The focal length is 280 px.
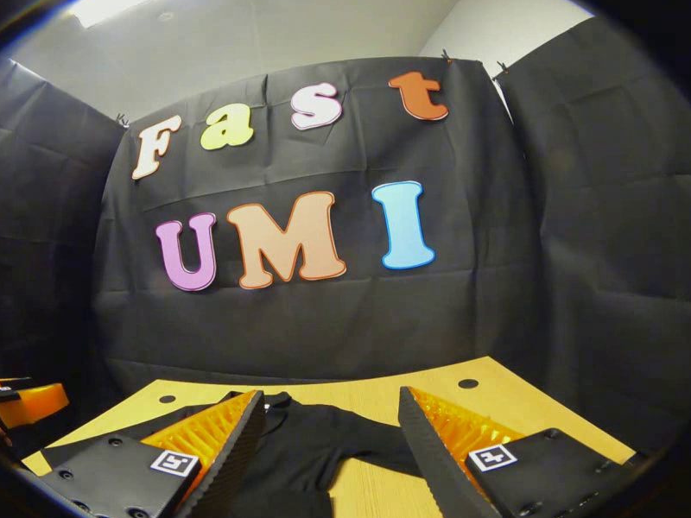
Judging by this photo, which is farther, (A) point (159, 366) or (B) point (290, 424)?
(A) point (159, 366)

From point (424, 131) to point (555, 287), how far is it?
2.465ft

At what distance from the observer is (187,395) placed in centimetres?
63.6

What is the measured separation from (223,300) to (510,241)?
99.1cm

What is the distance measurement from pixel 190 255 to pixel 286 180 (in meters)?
0.461

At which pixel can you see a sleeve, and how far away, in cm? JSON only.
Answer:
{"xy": [373, 446], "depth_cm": 42.0}

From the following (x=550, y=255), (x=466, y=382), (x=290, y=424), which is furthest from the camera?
(x=550, y=255)

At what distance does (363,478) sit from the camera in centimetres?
33.0

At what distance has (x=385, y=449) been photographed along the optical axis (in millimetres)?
409

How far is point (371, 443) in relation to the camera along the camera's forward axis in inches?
17.00

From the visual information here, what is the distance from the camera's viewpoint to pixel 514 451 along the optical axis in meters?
0.056

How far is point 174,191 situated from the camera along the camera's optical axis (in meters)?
0.950

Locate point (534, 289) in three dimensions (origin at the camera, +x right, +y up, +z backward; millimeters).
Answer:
(649, -97, -815)

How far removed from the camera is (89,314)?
2.779 feet

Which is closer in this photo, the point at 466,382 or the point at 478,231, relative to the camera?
the point at 466,382

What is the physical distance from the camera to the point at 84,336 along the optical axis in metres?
0.779

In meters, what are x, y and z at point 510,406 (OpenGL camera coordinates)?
(0.381, -0.355, -0.476)

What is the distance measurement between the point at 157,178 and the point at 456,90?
4.165ft
